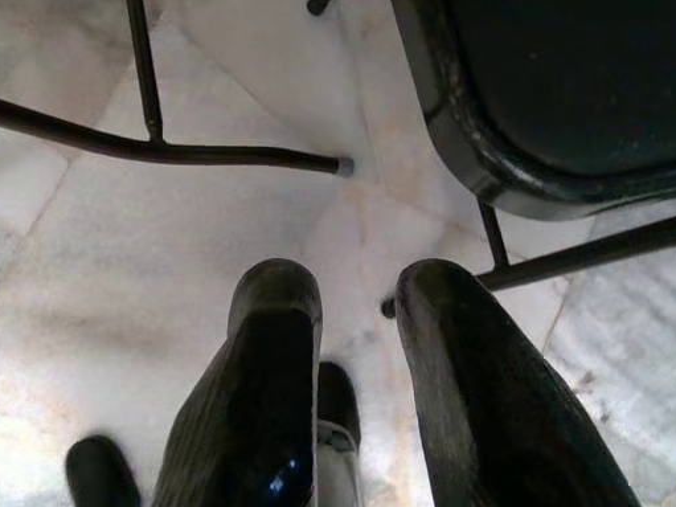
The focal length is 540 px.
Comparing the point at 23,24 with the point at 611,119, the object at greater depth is the point at 23,24.
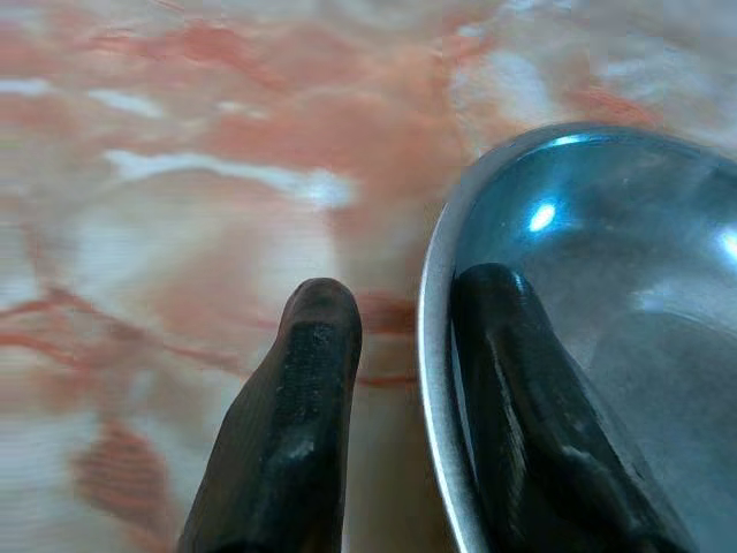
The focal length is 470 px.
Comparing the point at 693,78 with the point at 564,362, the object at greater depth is the point at 693,78.
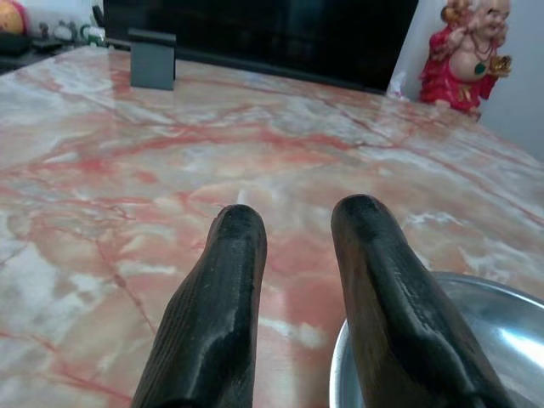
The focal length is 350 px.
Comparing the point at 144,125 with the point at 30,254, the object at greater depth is the point at 144,125.
